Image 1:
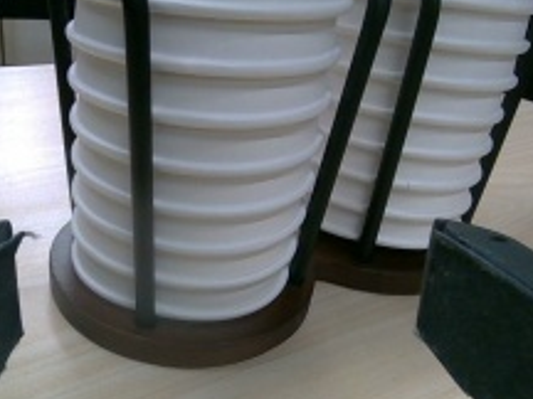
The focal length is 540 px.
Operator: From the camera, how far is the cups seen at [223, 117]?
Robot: approx. 149 millimetres
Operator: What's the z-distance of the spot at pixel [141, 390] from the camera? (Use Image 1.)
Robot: approx. 166 millimetres
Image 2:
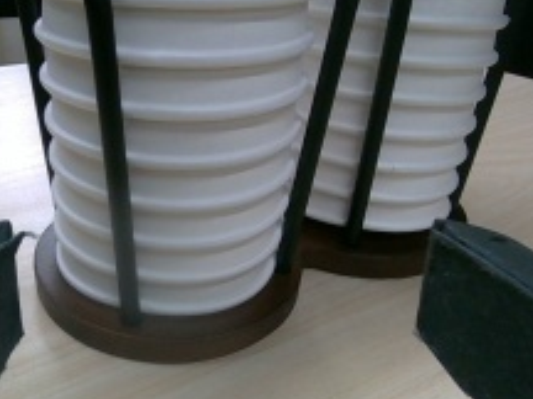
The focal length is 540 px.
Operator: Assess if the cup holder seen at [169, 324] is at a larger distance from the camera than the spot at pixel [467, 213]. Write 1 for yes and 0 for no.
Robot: 0
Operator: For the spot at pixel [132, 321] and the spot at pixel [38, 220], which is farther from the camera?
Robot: the spot at pixel [38, 220]
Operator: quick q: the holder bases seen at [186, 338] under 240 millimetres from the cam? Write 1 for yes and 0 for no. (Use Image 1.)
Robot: 1
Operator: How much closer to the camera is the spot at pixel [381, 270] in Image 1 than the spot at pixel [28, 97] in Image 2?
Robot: 163 millimetres
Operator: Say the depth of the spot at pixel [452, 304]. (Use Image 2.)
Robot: approx. 95 millimetres
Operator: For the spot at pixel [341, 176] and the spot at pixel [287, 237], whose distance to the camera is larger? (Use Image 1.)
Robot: the spot at pixel [341, 176]
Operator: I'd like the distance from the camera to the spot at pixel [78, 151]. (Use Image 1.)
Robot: approx. 174 millimetres
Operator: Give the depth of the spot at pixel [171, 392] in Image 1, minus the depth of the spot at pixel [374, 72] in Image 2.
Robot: -38 millimetres
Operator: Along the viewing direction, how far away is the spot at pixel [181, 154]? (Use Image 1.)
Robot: approx. 153 millimetres
